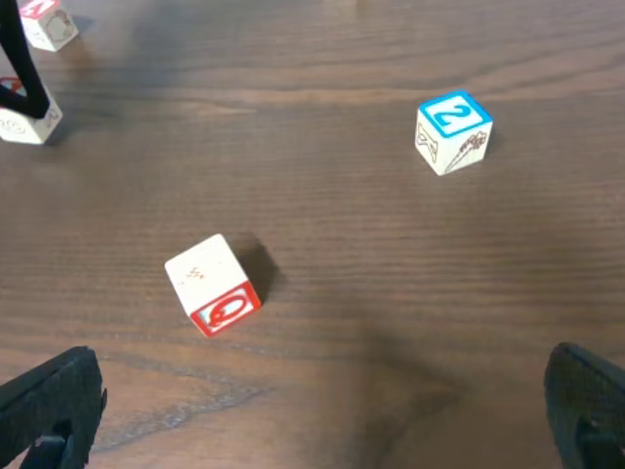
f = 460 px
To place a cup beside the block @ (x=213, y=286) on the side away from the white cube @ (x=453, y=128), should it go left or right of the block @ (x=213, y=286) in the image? Left.
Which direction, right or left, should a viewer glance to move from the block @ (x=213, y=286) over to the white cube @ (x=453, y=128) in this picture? Right.
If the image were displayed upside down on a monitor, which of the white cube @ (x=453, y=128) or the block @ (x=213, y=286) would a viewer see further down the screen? The white cube.
